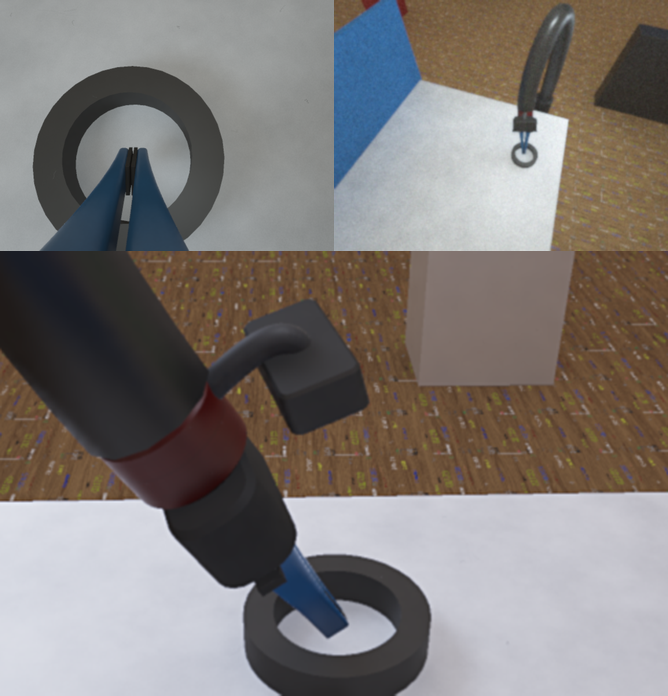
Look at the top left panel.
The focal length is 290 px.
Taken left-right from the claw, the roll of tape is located 17 mm to the left.
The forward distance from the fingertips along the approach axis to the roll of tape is 16 mm.
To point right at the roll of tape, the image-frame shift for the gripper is up.
